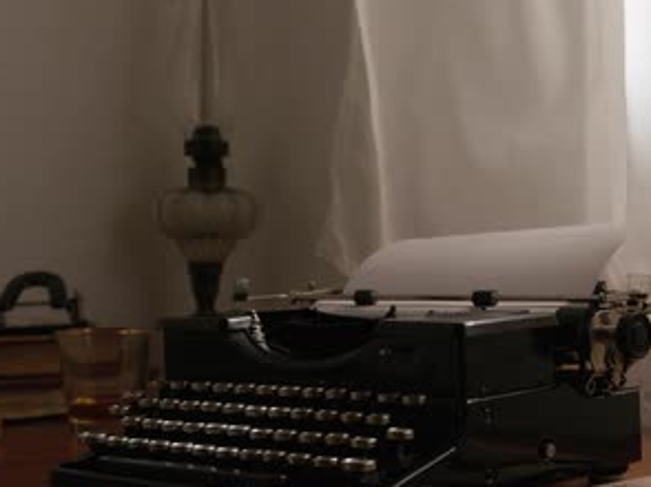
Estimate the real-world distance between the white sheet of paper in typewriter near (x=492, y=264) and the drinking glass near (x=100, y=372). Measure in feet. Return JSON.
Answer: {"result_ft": 1.2}
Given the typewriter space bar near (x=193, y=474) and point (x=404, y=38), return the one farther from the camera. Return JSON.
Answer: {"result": "point (x=404, y=38)"}
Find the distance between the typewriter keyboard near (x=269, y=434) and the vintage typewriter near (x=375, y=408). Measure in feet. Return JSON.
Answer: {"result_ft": 0.2}
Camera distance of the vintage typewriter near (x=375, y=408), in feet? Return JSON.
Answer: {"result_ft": 4.9}
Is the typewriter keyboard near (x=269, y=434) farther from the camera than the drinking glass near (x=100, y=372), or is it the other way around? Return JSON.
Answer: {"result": "drinking glass"}
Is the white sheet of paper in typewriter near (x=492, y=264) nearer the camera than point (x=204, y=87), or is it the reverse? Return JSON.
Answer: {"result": "white sheet of paper in typewriter near (x=492, y=264)"}
